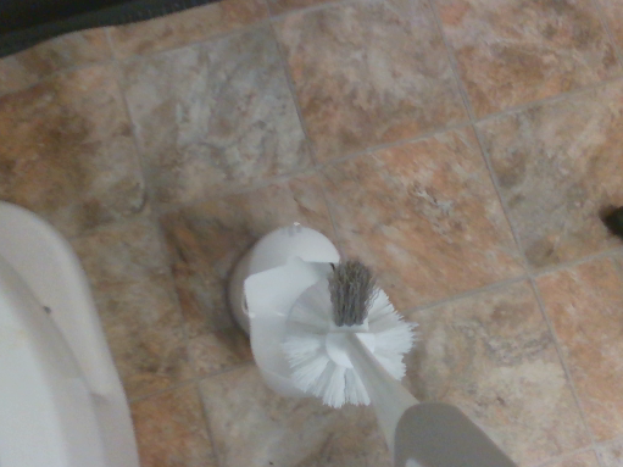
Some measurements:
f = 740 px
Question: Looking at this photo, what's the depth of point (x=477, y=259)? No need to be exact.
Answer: Somewhere near 87 cm.

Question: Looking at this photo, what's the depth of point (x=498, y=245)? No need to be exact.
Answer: Somewhere near 88 cm.

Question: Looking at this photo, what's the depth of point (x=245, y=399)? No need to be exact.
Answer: Somewhere near 82 cm.

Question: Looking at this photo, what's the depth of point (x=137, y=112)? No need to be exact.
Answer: Somewhere near 90 cm.

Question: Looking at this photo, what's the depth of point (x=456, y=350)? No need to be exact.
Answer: Somewhere near 84 cm.

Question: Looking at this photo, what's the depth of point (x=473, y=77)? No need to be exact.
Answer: Somewhere near 92 cm.

